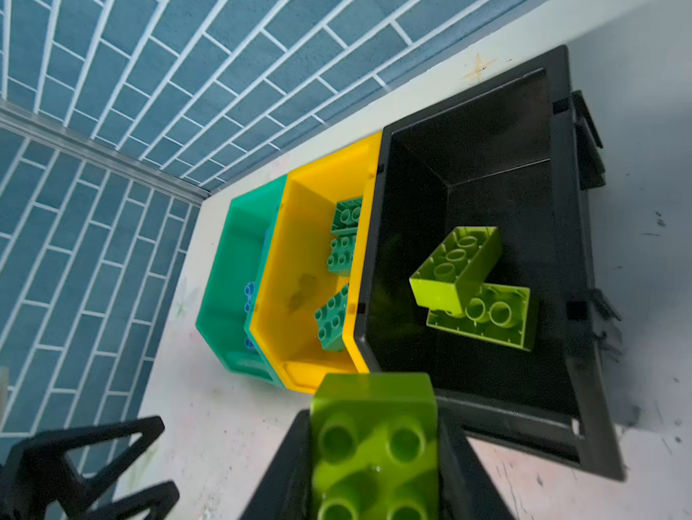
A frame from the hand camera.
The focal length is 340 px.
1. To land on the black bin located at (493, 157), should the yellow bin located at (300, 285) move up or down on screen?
Up.
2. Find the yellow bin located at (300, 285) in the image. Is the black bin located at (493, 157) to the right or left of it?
Right.
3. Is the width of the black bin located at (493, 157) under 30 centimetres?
Yes.
